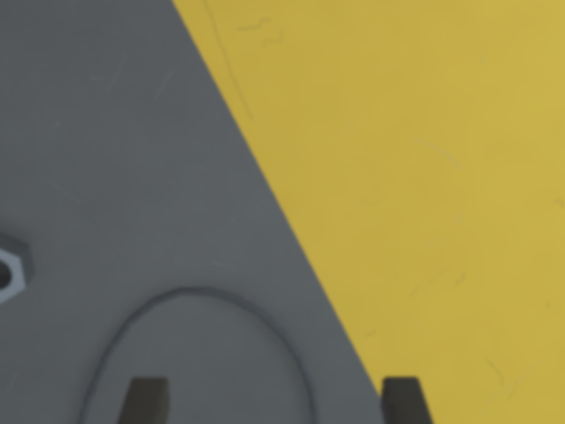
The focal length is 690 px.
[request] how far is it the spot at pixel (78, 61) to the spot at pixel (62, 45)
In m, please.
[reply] 0.009
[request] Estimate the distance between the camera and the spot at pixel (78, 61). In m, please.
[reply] 0.281
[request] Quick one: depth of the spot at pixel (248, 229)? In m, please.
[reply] 0.311
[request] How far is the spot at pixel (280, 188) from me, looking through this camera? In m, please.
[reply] 0.304
